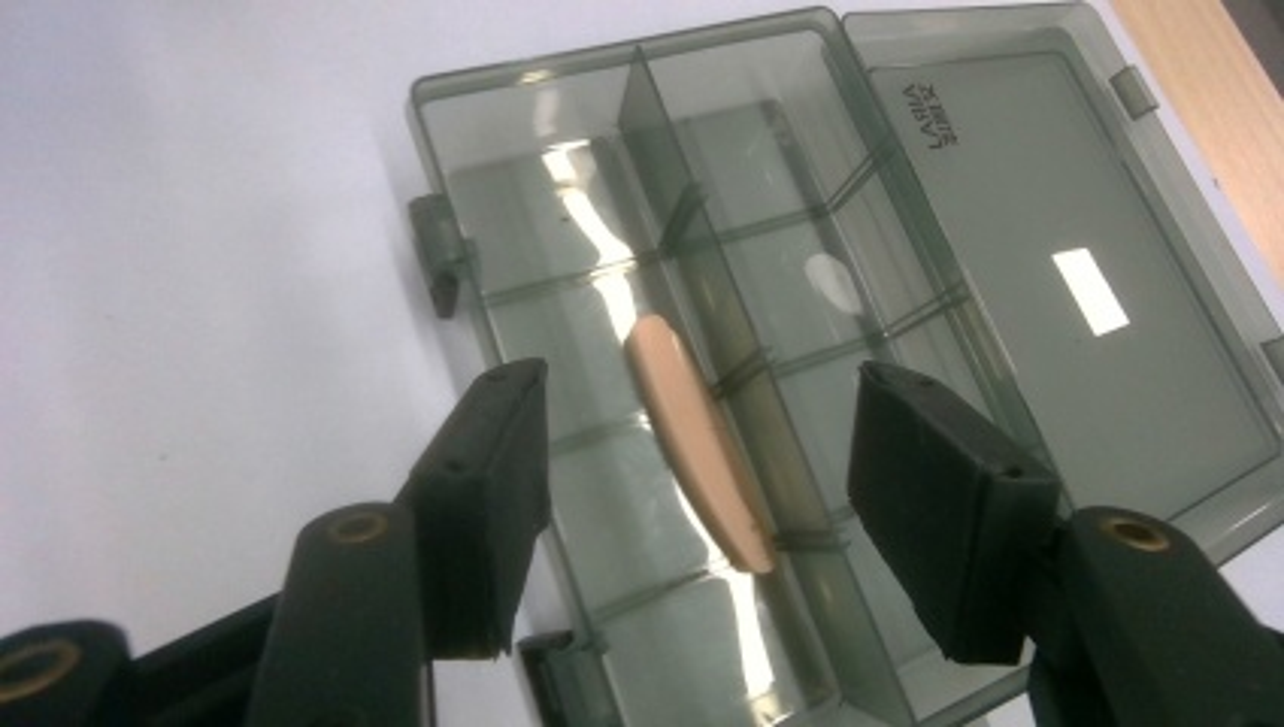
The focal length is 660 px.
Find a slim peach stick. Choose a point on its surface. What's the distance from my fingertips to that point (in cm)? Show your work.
Where the fingertips would meet: at (692, 414), depth ≈ 11.2 cm
Slim peach stick: at (698, 446), depth ≈ 18.6 cm
Ahead = object depth - fingertip depth = 18.6 - 11.2 = 7.4 cm
Right of the fingertips ≈ 0.8 cm
Down from the fingertips ≈ 1.5 cm
Straight-line distance = √(ahead² + right² + down²) = √(7.4² + 0.8² + 1.5²) = 7.6 cm
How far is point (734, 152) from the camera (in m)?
0.223
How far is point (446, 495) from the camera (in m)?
0.071
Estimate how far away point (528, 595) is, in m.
0.179
